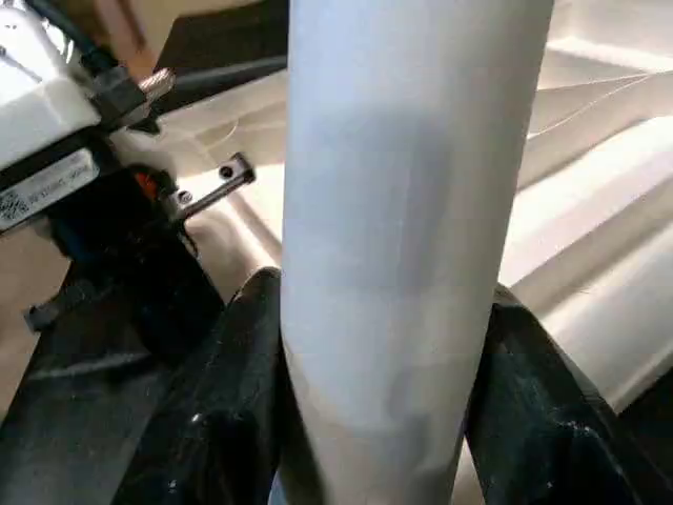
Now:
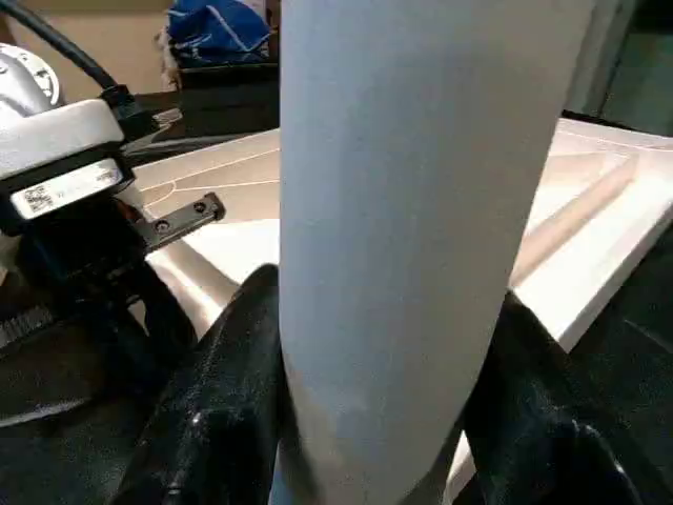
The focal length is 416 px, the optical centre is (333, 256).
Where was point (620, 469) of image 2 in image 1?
on the gripper
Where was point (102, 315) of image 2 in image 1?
[146, 283]
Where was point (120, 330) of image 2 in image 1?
[163, 298]
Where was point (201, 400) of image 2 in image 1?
on the gripper
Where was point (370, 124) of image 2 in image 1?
out of view
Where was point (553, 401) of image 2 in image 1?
on the gripper
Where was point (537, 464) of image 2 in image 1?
on the gripper
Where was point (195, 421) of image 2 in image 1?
on the gripper
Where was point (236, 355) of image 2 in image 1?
on the gripper
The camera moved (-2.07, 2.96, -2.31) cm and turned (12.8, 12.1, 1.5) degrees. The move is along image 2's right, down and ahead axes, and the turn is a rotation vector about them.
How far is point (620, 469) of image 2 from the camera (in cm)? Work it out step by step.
Match in image 1: it moves with the camera, so can't triangulate
Depth ≈ 4.9 cm
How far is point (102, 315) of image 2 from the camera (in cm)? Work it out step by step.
Match in image 1: (146, 283)
Lens distortion: small
With the camera's turn undone = (146, 283) rotated by (-12.8, -12.1, -1.5) degrees = (17, 397)
Parallax in x = 17 − 102 = -85 px
Pixels from centre = 17 − 333 = -316 px
Depth = (focal length × move right − pixels from centre × move ahead) / parallax = (416 × (-2.07) − (-316) × (-2.31)) / (-85) = (-861.12 − 729.96) / (-85) = -1591.08 / (-85) = 18.7 cm
